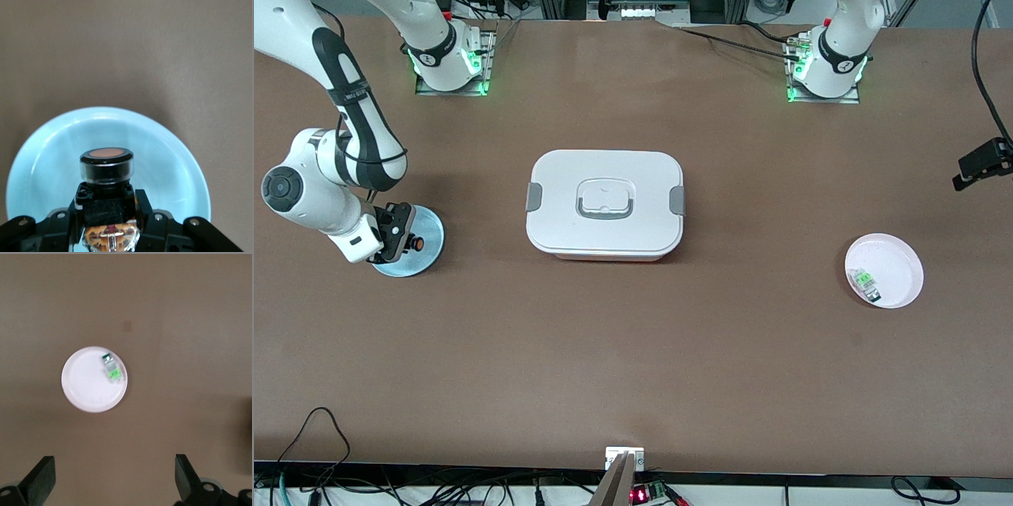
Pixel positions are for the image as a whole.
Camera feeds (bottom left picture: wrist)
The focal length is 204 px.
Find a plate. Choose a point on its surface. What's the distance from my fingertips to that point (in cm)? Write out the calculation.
Where the fingertips would meet: pixel (116, 459), depth ~ 16.4 cm
Plate: pixel (83, 387), depth ~ 59.0 cm
Ahead = object depth - fingertip depth = 59.0 - 16.4 = 42.6 cm
Right of the fingertips ~ -12.3 cm
Down from the fingertips ~ -4.7 cm
Total distance = sqrt(ahead**2 + right**2 + down**2) = sqrt(42.6**2 + (-12.3)**2 + (-4.7)**2) = 44.6 cm
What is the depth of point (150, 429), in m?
0.617
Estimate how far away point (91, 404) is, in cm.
59.6
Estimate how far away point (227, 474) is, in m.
0.647
